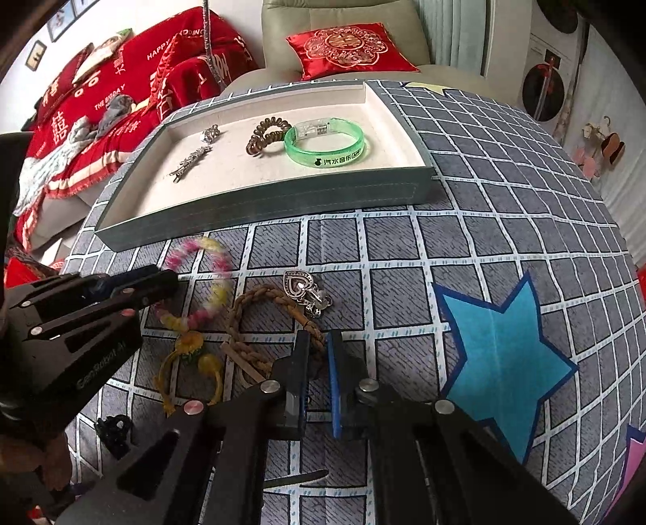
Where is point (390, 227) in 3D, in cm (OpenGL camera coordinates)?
(5.1, 3.3, -16.3)

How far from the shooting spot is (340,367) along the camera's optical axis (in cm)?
8.5

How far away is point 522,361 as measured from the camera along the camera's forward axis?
0.350 feet

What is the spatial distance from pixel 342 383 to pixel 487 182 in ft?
0.731

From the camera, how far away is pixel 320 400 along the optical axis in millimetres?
116

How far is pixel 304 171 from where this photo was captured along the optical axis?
199 mm

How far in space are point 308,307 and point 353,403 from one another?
0.245ft

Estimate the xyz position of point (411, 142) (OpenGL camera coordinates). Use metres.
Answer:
(0.077, 0.107, -0.169)

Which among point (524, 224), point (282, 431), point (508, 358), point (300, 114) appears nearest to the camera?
point (282, 431)

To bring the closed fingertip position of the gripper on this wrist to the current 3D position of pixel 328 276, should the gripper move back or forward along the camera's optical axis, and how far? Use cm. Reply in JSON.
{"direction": "forward", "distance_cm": 2.1}

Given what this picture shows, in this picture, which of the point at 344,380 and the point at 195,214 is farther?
the point at 195,214

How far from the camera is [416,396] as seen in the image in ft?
0.362

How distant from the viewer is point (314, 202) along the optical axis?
0.544ft

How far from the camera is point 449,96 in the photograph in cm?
29.6

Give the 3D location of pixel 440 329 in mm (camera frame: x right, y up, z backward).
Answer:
(70, -30, -126)

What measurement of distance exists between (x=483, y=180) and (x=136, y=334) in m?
0.282

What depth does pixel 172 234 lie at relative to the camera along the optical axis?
0.180 m

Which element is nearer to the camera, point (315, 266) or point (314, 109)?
point (315, 266)

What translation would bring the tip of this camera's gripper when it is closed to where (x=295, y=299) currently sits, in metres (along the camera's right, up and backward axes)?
(-0.013, 0.023, -0.011)

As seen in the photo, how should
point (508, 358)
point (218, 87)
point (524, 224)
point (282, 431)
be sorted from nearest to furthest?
point (282, 431)
point (508, 358)
point (524, 224)
point (218, 87)

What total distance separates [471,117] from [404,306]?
12.82 inches

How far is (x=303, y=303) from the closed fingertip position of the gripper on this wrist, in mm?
25

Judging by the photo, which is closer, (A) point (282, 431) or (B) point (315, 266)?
(A) point (282, 431)

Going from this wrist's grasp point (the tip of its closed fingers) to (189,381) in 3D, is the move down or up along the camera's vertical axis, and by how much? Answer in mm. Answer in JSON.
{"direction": "down", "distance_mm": 27}

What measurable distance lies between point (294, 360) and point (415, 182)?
5.40 inches

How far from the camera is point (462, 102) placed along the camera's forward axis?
283mm
